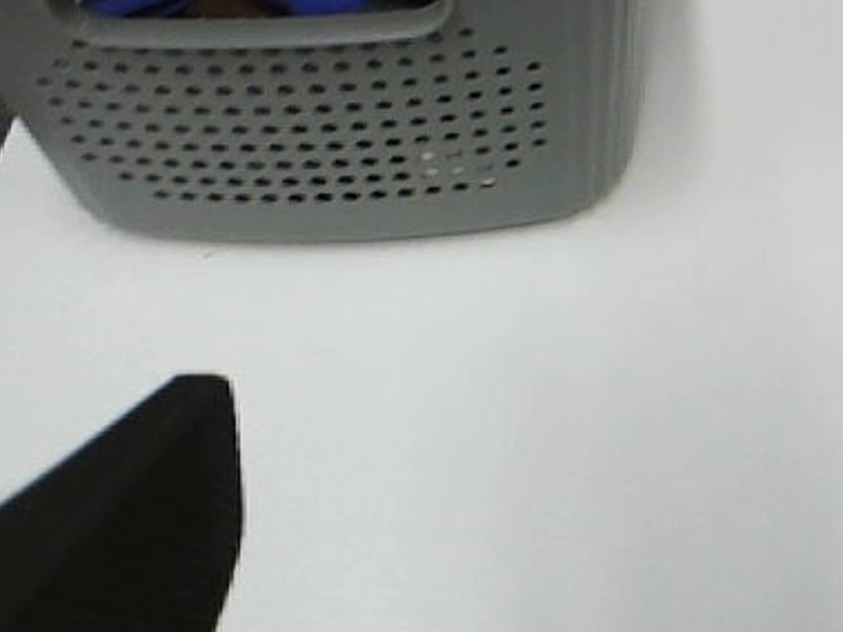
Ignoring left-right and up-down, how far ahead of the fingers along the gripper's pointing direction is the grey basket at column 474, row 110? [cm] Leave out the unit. 25.3
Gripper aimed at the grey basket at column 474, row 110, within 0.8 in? no
